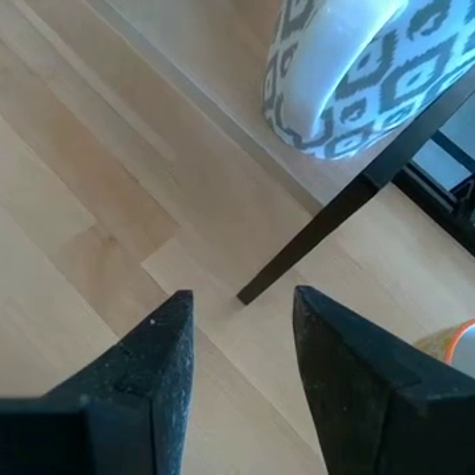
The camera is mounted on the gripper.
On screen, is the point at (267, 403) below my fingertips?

yes

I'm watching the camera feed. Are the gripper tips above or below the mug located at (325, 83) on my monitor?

below

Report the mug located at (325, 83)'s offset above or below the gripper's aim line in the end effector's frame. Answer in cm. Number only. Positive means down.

-5.4

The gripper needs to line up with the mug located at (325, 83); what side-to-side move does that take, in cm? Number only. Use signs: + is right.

+2.9

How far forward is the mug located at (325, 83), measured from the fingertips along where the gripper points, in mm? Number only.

51

